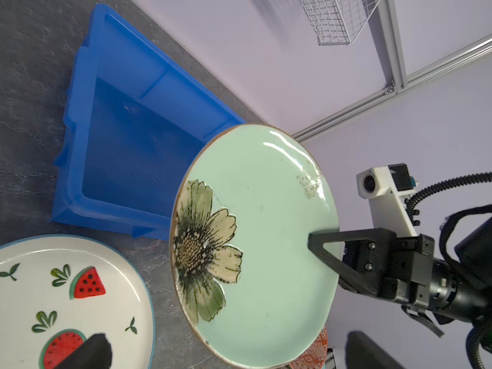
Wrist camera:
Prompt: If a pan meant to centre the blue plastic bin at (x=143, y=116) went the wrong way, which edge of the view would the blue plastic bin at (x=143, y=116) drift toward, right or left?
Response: left

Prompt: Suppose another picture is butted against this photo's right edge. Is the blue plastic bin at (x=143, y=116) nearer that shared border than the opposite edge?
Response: no

